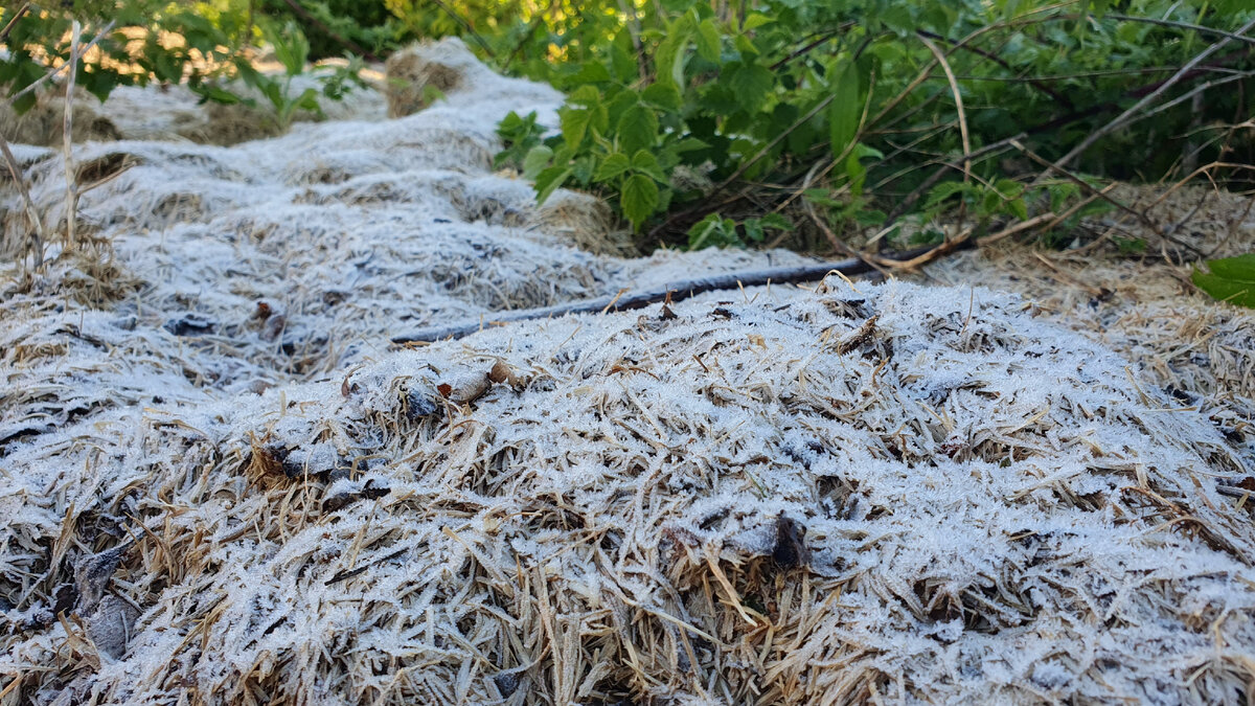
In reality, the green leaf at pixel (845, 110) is 1.8 in wide.
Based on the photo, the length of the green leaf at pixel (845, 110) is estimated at 5.0 in.
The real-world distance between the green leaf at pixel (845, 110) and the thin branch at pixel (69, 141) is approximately 37.5 in.
